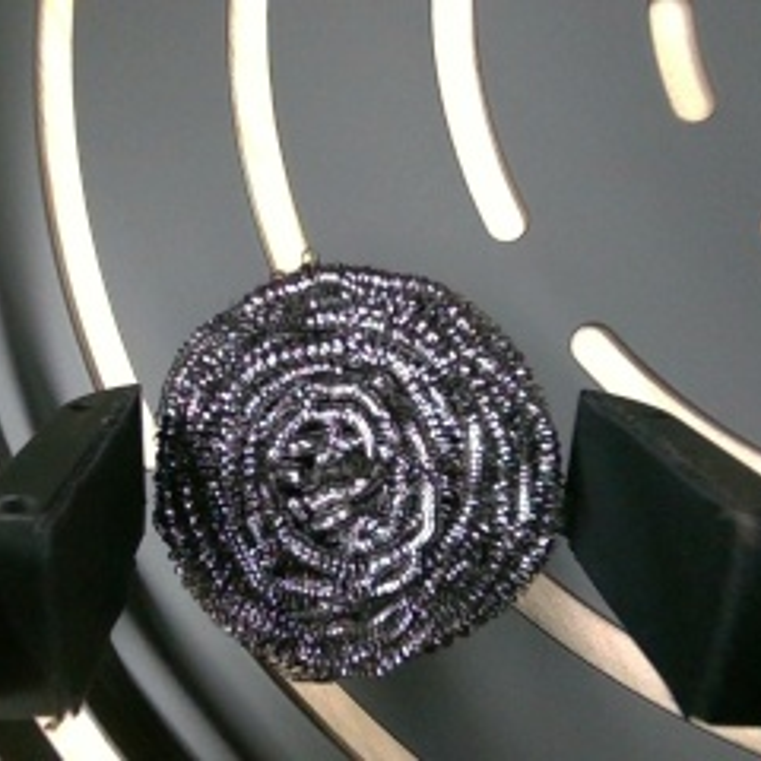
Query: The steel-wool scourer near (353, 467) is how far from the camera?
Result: around 7.7 cm
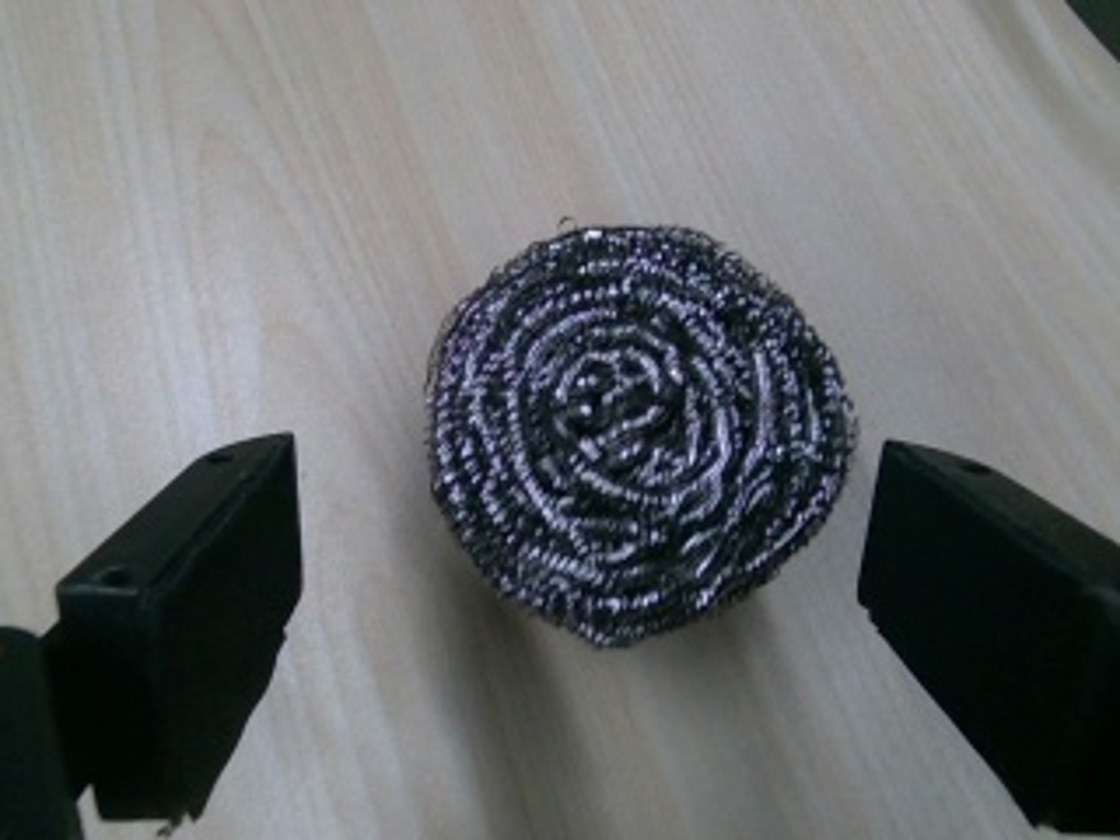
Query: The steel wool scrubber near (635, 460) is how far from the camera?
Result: around 10.1 cm
